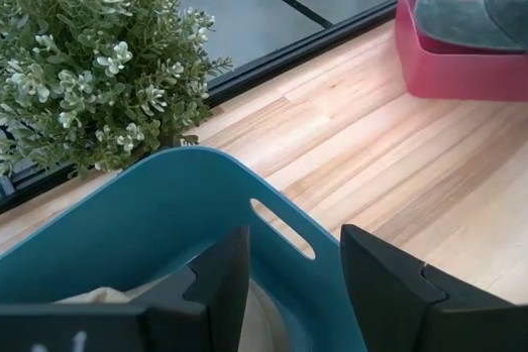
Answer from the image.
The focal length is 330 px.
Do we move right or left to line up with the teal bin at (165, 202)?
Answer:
I'm going with left.
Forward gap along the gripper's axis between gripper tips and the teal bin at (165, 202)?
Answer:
Close to 13.5 centimeters.
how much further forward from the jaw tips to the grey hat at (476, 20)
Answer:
32.0 centimeters from the fingertips.
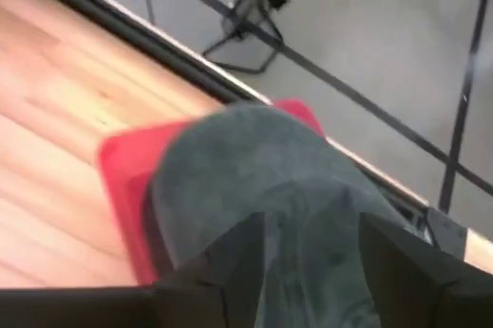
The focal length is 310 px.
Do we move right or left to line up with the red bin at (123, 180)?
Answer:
I'm going with left.
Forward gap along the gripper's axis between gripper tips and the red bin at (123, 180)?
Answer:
Close to 11.8 centimeters.
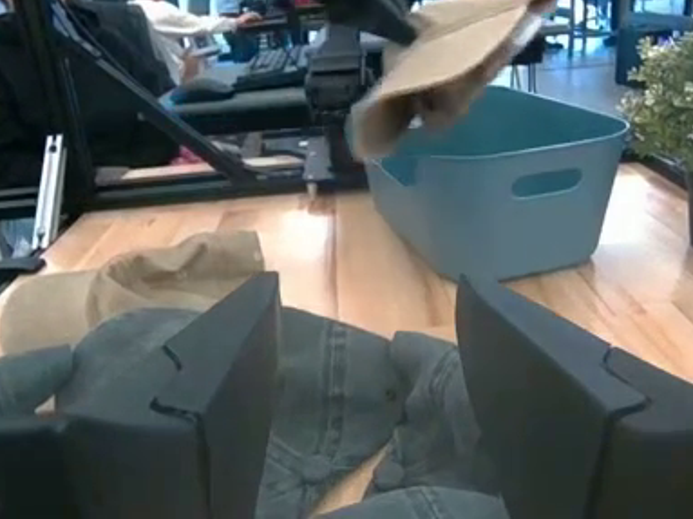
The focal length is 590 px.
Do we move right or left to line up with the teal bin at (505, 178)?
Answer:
I'm going with right.
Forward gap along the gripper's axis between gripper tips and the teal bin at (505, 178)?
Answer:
Close to 33.1 centimeters.
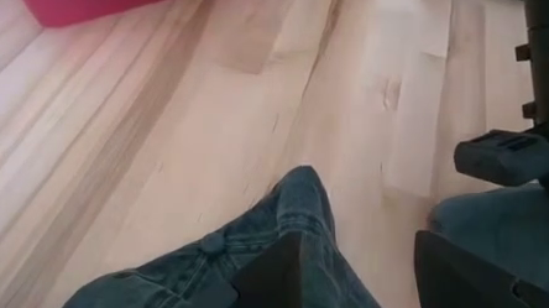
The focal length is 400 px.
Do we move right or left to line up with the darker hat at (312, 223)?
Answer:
I'm going with left.
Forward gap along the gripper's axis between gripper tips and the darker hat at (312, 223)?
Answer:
Close to 13.2 centimeters.
